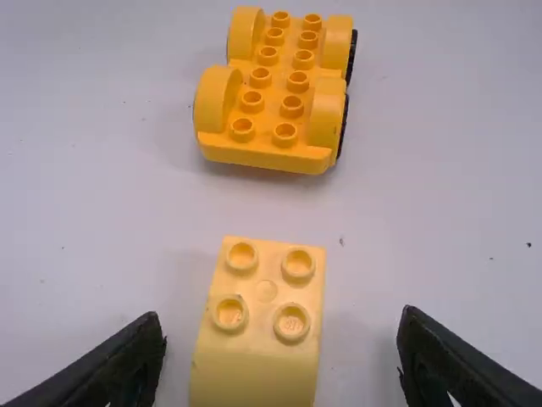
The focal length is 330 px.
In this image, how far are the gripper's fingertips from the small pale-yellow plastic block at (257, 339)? 1.6 cm
